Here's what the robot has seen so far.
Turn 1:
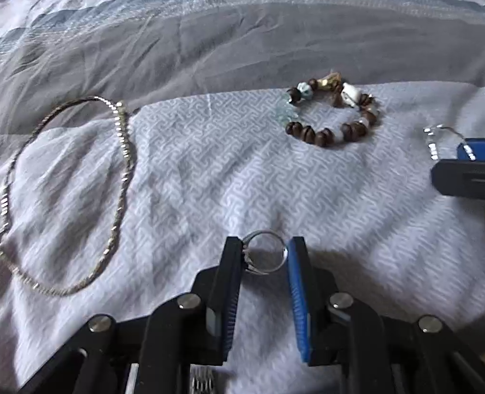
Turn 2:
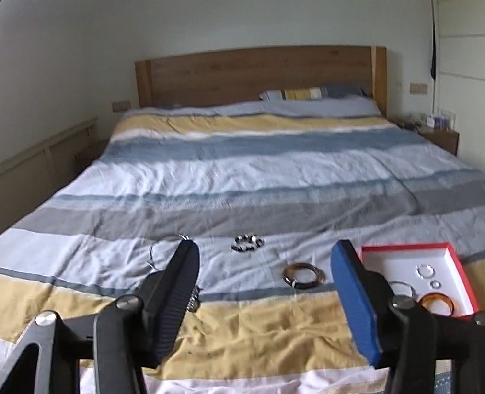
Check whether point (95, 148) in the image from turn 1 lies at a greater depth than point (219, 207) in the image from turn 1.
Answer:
yes
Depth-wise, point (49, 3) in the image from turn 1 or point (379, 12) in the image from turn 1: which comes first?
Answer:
point (379, 12) in the image from turn 1
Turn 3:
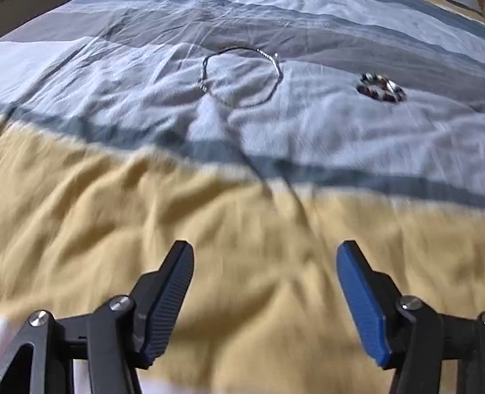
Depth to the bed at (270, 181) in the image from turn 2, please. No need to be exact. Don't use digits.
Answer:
ninety-eight centimetres
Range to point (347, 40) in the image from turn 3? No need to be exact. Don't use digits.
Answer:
forty-two centimetres
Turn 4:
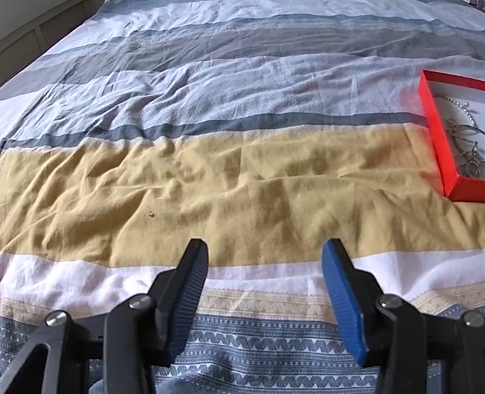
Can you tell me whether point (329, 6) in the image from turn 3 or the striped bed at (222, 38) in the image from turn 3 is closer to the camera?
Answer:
the striped bed at (222, 38) in the image from turn 3
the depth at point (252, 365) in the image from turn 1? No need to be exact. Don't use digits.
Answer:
eleven centimetres
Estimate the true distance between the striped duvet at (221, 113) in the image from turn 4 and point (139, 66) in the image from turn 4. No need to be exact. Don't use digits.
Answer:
twenty-six centimetres
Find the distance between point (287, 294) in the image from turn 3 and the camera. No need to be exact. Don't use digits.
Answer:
seventeen centimetres
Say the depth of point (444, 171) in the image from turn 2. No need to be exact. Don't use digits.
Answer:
eighty-eight centimetres
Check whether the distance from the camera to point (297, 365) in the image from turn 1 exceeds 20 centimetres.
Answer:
no
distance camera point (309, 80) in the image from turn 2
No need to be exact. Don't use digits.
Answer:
one hundred ninety-one centimetres
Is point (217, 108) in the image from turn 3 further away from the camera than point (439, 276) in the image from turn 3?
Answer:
yes
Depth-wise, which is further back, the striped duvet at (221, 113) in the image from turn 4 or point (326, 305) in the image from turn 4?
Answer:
the striped duvet at (221, 113) in the image from turn 4
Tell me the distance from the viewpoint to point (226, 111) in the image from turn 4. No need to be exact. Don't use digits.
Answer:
thirty-six centimetres
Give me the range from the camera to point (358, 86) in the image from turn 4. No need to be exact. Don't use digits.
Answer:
thirty-seven centimetres
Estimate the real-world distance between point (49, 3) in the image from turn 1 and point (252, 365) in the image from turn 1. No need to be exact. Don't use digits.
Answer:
fifty-nine centimetres
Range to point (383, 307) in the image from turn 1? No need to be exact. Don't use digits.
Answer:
twelve centimetres
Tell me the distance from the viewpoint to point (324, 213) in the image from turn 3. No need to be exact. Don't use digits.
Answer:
twenty-two centimetres
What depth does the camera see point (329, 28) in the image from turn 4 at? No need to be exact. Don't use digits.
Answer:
fifty-three centimetres
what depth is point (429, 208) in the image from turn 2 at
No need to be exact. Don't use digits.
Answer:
seventy centimetres
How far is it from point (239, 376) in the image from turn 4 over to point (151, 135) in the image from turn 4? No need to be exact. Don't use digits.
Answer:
twenty-nine centimetres
